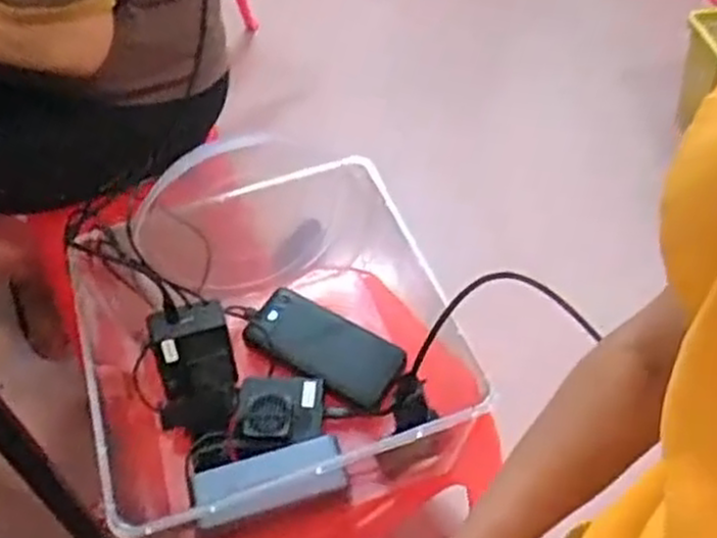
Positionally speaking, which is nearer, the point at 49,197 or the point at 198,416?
the point at 198,416

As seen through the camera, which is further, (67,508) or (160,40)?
(67,508)

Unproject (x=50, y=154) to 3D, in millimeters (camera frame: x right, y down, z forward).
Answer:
(-357, -133, 881)

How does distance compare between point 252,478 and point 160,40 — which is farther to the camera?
point 160,40

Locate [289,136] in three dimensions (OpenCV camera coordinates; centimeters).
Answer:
(-18.3, -35.0, 201.2)

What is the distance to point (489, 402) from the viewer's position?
601 mm

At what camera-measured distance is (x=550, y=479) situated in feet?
1.56

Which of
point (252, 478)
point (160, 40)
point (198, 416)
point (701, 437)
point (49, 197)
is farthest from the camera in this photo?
point (49, 197)

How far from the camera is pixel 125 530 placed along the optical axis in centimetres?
53.8

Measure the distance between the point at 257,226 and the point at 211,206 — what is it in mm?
56

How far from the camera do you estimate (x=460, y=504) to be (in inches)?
31.78

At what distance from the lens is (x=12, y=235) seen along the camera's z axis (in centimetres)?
95.5

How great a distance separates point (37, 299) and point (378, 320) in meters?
0.58

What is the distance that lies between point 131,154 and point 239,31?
1094mm

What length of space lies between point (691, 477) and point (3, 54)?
2.225 ft

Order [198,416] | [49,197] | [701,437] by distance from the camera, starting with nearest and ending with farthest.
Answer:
1. [701,437]
2. [198,416]
3. [49,197]

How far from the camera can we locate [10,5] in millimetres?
645

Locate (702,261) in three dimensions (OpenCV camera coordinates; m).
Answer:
(0.124, -0.003, 0.282)

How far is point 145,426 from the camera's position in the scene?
76.7 centimetres

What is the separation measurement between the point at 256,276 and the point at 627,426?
1.507 ft

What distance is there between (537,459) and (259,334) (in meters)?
0.37

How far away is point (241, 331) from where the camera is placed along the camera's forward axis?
77.6cm

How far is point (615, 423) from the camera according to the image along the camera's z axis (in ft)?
1.50
